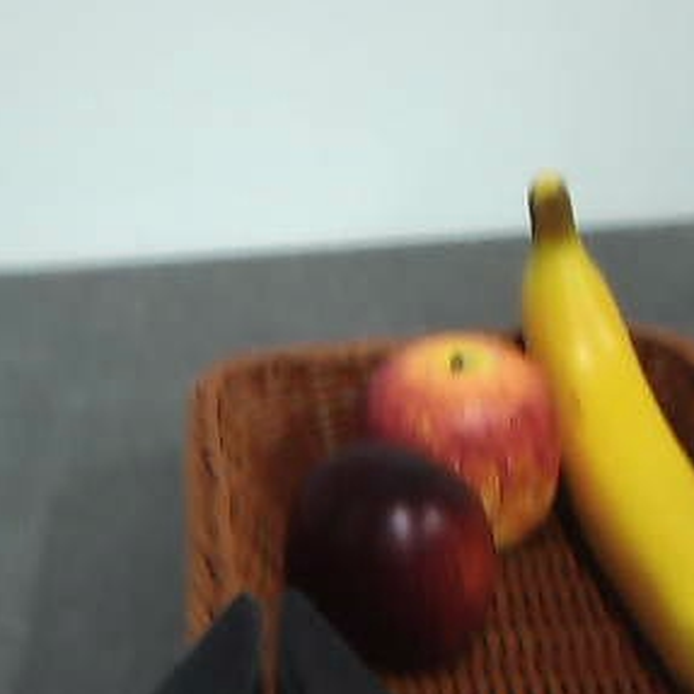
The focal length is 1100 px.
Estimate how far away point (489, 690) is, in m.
0.325
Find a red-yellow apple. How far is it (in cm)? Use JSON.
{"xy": [467, 424], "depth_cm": 35.2}
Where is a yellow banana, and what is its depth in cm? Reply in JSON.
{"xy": [646, 465], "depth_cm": 35.1}
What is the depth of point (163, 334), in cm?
61.1
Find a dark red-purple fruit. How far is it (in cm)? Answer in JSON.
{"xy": [395, 552], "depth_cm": 30.7}
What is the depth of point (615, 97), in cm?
70.2
